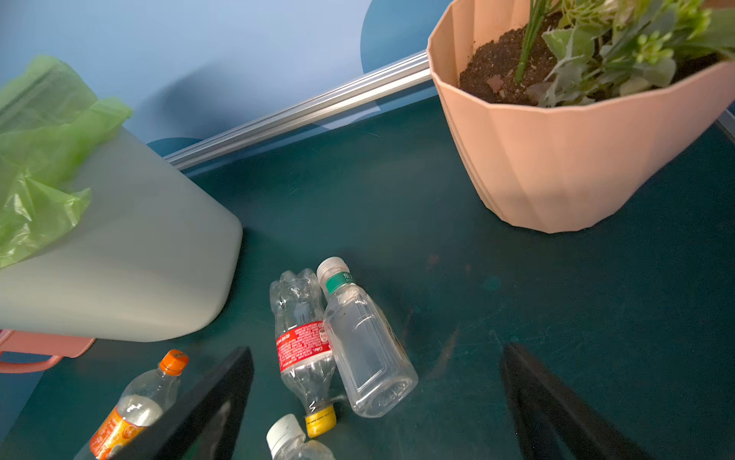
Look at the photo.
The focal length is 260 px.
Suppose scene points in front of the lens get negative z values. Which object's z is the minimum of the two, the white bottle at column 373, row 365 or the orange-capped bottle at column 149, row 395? The orange-capped bottle
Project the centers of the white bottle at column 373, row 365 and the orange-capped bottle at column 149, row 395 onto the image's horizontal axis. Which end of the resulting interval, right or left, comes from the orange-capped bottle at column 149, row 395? Left
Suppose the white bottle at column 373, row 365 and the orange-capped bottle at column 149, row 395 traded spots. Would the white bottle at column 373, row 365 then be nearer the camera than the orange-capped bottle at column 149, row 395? No
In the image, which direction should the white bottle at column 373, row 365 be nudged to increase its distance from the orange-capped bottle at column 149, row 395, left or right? Right
